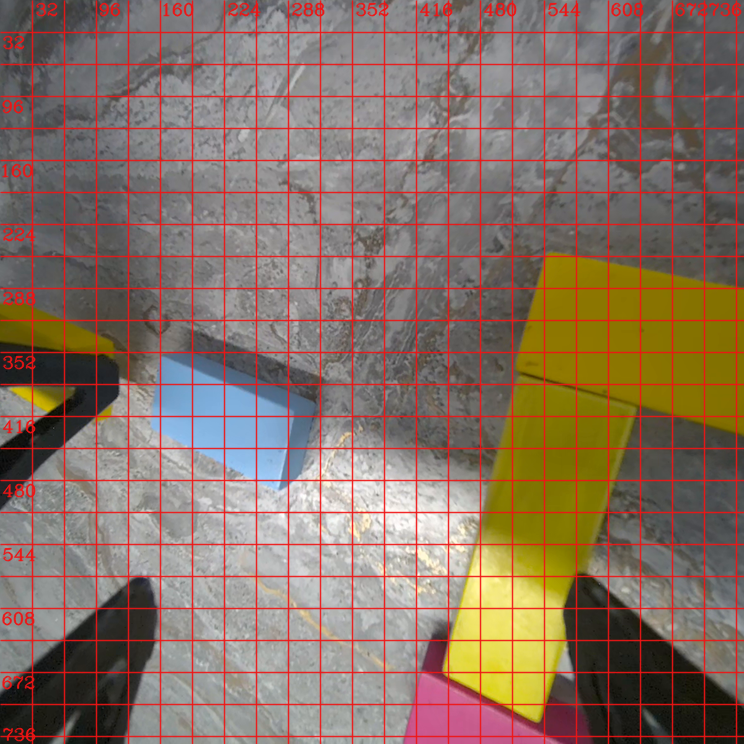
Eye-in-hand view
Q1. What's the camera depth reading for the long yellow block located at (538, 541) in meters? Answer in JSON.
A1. {"estimate_m": 0.115}

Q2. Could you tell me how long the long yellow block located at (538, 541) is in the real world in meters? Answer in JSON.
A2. {"estimate_m": 0.089}

